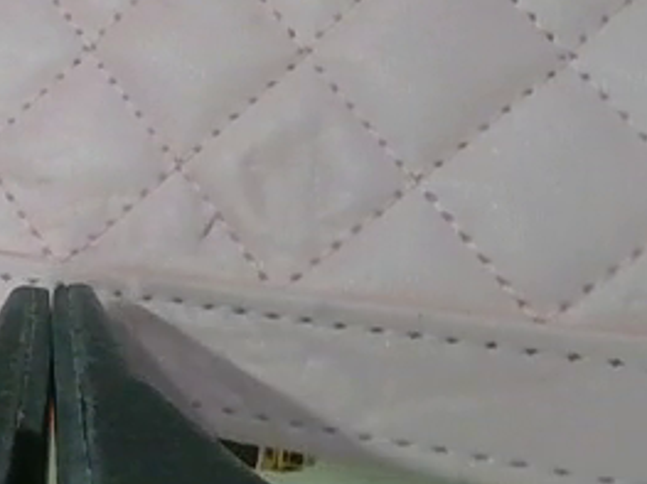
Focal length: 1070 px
(1) What distance is pixel [357, 173] from the camera at?
[a] 144 millimeters
[b] 309 millimeters
Solution: a
(2) Now find how far pixel [535, 202] is from pixel [119, 246].
[a] 55 millimeters
[b] 25 millimeters
Solution: a
(3) Pixel [72, 323] nearer to the lens than pixel [119, 246]?
[a] No
[b] Yes
Solution: b
(4) distance camera pixel [200, 94]
[a] 319 millimeters
[b] 150 millimeters
Solution: b
(5) What depth would a depth sensor at the camera report for pixel [535, 202]?
[a] 139 millimeters
[b] 266 millimeters
Solution: a
(6) How far away does pixel [476, 394] sit from the point where this was shot?
[a] 137 millimeters
[b] 69 millimeters
[c] 34 millimeters
Solution: a
(7) Compute the depth of pixel [104, 335] in camera coordinates.
[a] 186 millimeters
[b] 291 millimeters
[c] 119 millimeters
Solution: c
